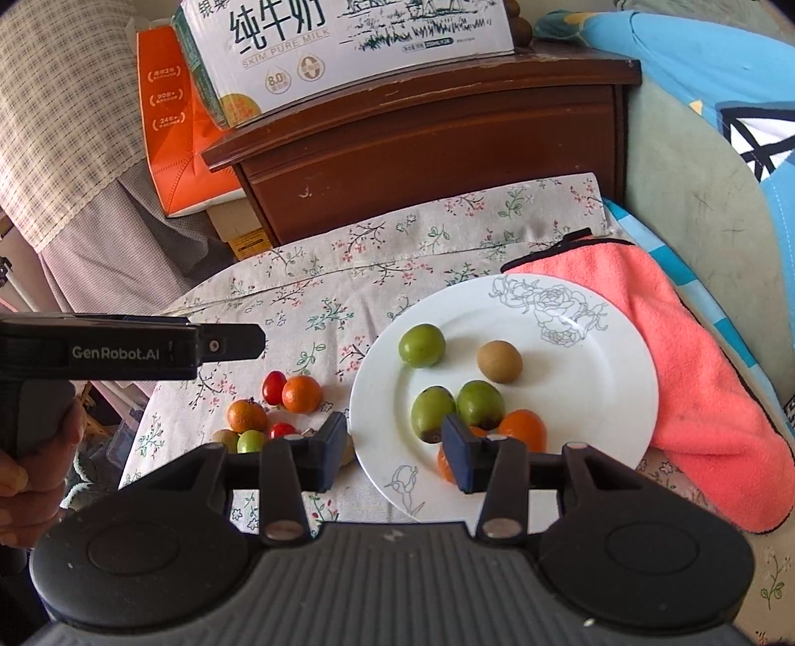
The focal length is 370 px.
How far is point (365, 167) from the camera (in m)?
0.368
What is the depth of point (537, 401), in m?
0.218
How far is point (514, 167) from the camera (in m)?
0.361
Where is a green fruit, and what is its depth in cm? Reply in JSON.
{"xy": [421, 346], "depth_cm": 25.0}
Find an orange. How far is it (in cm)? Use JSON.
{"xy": [302, 395], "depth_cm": 26.0}
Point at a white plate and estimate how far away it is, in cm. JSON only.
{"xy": [589, 377], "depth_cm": 21.4}
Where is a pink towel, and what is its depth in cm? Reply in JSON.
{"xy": [691, 418], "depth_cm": 16.0}
